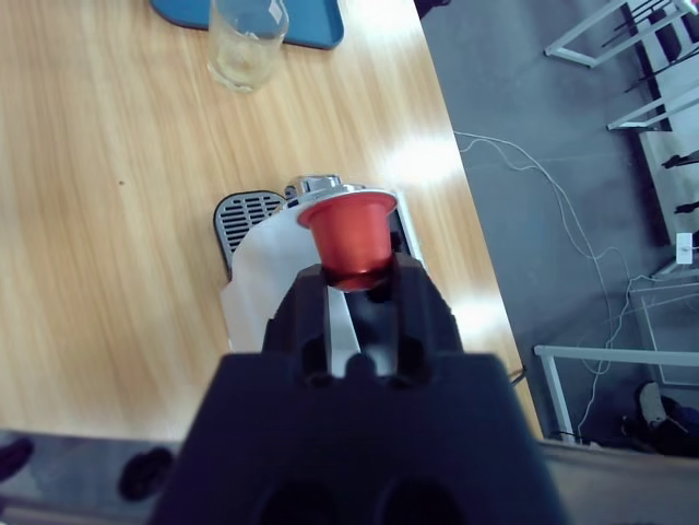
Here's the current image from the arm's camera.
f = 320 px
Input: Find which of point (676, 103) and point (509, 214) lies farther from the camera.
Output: Point (676, 103) is farther.
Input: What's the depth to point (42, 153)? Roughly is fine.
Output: 27 centimetres from the camera.
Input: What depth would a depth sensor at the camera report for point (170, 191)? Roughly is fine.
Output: 32 centimetres from the camera.
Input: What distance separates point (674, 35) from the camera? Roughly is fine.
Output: That's 174 centimetres.
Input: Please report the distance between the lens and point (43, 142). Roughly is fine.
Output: Somewhere near 27 centimetres.
